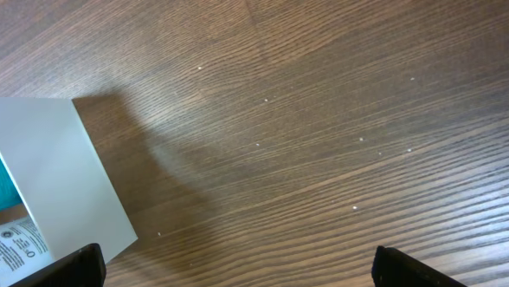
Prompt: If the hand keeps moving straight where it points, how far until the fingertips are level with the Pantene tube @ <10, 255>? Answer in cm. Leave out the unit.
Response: 9.8

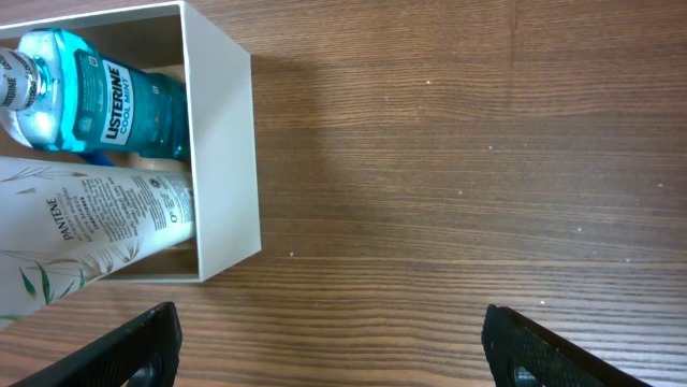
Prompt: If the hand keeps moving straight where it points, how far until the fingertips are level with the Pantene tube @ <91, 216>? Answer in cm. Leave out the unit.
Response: 8.2

